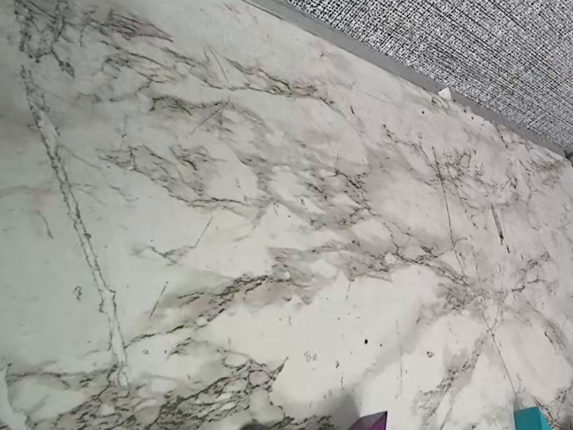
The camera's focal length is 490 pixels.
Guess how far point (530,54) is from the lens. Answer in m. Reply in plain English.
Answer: Somewhere near 0.548 m.
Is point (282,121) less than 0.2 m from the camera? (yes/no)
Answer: No
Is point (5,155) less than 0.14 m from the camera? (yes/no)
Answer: No
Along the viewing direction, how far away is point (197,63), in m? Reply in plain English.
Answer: 0.375 m from the camera.
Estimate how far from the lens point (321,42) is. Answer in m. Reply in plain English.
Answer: Depth: 0.460 m.
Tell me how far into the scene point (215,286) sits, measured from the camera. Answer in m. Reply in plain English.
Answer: That's 0.332 m.
